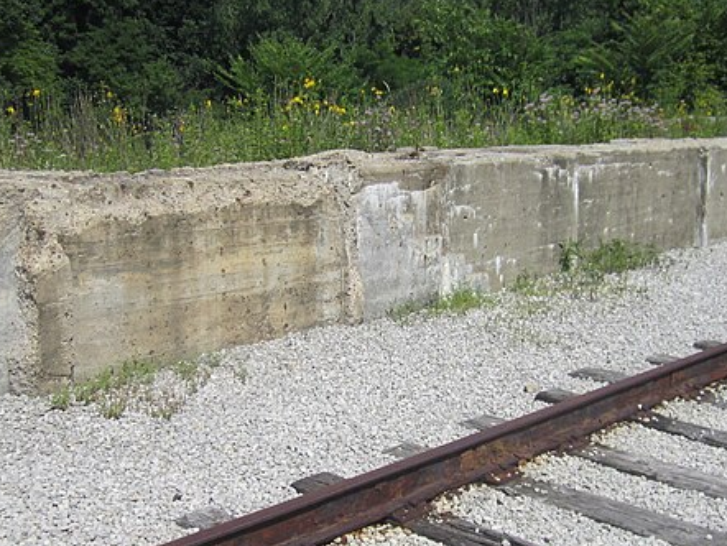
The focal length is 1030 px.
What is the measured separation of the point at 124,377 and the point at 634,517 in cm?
286

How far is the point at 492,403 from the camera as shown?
5.56 metres

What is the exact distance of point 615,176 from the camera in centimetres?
937

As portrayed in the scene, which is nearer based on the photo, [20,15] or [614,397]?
[614,397]

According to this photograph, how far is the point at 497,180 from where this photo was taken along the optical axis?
8.07m

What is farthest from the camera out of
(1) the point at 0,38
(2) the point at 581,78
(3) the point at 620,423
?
(1) the point at 0,38

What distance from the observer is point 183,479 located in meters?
4.42

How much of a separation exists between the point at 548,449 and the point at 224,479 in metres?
1.51

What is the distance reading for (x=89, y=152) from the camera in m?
7.69

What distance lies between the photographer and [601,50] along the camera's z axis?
27.6 m

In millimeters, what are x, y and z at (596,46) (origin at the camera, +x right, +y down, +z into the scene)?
(6706, -6501, 30086)

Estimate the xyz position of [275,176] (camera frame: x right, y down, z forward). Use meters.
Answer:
(-0.56, -0.61, 6.57)

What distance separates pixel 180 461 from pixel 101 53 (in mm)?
39191

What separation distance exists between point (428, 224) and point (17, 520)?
422 cm

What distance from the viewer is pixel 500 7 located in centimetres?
4822

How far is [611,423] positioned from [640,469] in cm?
60

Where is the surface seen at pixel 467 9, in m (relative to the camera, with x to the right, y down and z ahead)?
(3.09, -7.79, 30.96)

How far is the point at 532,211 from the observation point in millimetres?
8438

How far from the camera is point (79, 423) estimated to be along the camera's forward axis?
505 cm

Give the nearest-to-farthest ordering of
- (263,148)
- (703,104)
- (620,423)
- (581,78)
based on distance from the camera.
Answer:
(620,423), (263,148), (703,104), (581,78)

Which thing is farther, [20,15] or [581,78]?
[20,15]

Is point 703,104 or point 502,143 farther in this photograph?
point 703,104

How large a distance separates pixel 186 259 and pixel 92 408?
1.15 metres
